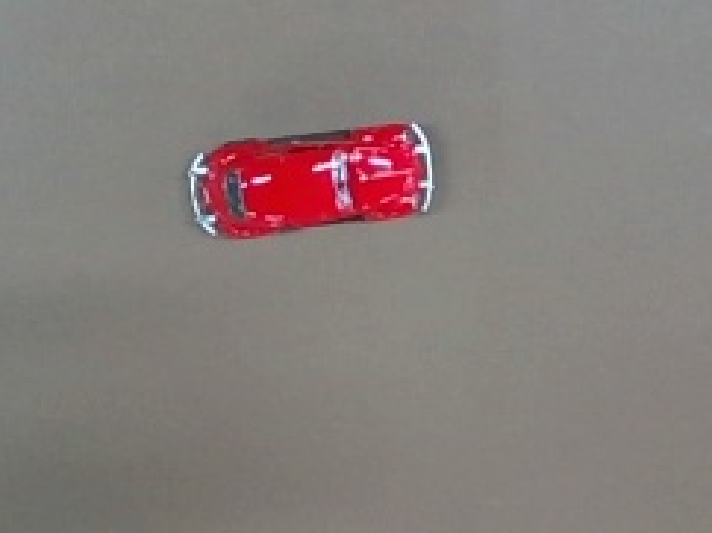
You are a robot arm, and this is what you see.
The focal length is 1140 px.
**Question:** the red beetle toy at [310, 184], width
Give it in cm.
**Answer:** Approximately 4.2 centimetres.

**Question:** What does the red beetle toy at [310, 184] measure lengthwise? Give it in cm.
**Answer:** 12.2 centimetres.

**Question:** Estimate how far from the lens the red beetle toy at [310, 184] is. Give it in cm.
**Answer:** The camera is 53.9 centimetres from the red beetle toy at [310, 184].

